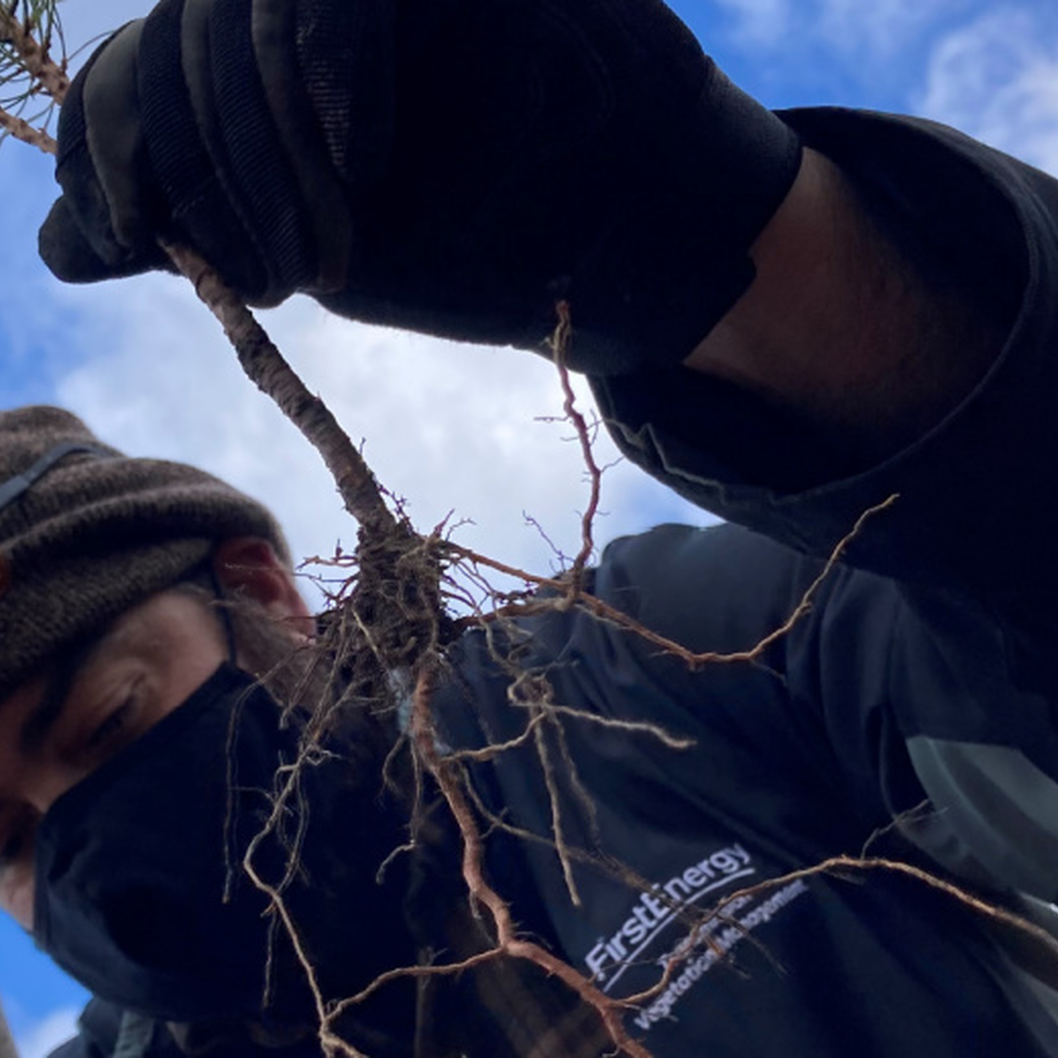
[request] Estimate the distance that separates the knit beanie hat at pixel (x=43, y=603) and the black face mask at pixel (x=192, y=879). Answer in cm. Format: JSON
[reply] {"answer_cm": 13.2}
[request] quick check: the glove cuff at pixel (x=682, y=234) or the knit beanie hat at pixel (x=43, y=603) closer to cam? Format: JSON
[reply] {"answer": "glove cuff"}
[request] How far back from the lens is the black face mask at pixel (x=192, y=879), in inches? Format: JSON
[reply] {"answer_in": 22.4}
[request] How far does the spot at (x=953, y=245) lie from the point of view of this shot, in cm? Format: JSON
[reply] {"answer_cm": 41.3}
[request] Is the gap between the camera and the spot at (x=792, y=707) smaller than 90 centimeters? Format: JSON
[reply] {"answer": true}
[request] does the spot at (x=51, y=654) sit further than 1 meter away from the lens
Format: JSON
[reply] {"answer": false}
